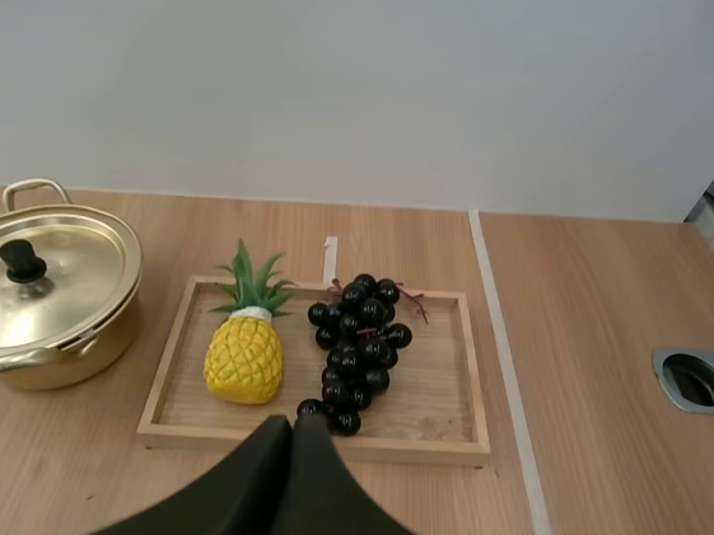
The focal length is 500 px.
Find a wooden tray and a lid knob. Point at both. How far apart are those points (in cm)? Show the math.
Wooden tray: at (428, 418), depth ≈ 39.7 cm
Lid knob: at (26, 268), depth ≈ 37.4 cm
Offset in the image plane ≈ 33.3 cm
Depth offset = 39.7 - 37.4 = 2.3 cm
Total distance = √(offset in the image plane² + depth offset²) = √(33.3² + 2.3²) = 33.4 cm
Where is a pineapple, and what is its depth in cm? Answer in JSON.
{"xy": [243, 355], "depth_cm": 36.0}
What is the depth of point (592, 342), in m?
0.47
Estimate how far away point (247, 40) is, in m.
0.44
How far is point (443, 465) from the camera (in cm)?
38.0
